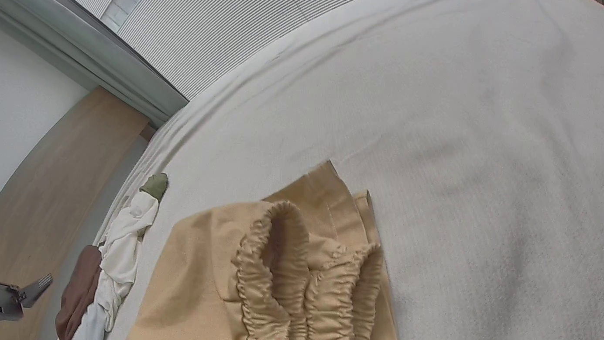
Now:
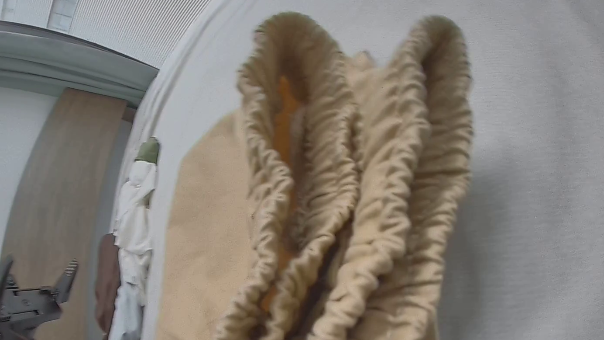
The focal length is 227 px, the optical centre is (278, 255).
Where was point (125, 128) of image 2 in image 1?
[140, 145]
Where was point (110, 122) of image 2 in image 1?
[127, 133]
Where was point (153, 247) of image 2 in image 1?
[135, 281]
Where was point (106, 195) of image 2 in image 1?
[101, 203]
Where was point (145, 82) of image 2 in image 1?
[172, 109]
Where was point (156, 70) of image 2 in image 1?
[186, 100]
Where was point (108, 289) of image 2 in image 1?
[78, 301]
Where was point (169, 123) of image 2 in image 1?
[181, 168]
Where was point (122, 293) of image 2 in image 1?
[91, 312]
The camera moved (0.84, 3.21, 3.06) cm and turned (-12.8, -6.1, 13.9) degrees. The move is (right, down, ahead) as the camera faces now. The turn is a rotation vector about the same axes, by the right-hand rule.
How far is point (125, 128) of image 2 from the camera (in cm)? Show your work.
In image 1: (140, 145)
Lens distortion: too large to triangulate
Estimated depth ≈ 101.5 cm
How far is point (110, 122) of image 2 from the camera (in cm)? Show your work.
In image 1: (127, 133)
Lens distortion: too large to triangulate
Estimated depth ≈ 93.1 cm
